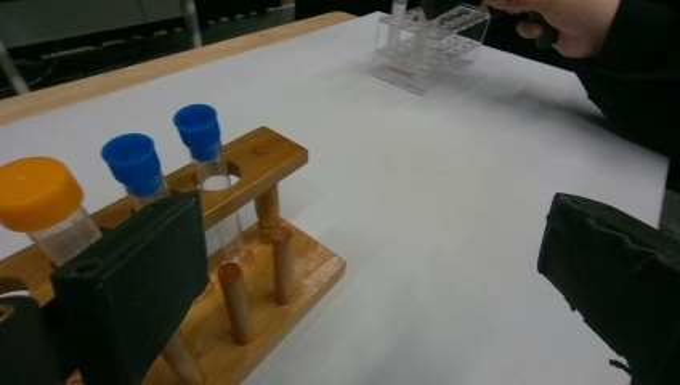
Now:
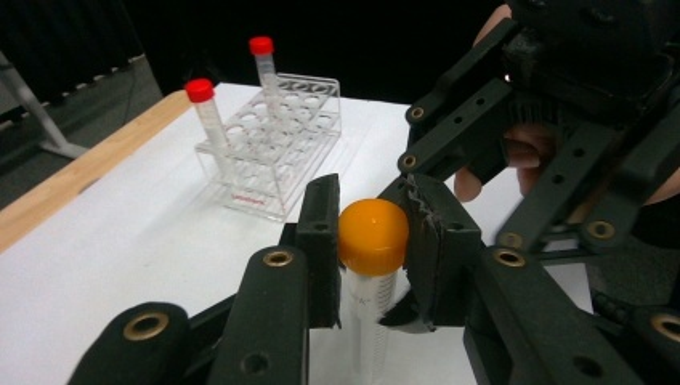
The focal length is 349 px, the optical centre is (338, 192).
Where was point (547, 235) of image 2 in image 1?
moved
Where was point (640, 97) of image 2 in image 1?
out of view
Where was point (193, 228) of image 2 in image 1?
[351, 81]
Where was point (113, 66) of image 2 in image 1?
[253, 10]
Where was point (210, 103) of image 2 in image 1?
out of view
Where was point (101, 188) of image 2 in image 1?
[285, 45]
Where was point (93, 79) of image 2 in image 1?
[235, 16]
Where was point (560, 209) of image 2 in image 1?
moved
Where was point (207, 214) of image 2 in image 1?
[362, 77]
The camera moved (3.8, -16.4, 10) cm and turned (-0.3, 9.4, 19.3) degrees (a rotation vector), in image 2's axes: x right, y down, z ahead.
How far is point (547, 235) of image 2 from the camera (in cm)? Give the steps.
Match in image 1: it moved, so can't triangulate
Depth by eye: about 10.2 cm
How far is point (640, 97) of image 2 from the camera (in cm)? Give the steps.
Match in image 1: out of view, so can't triangulate
Depth by eye: about 10.0 cm
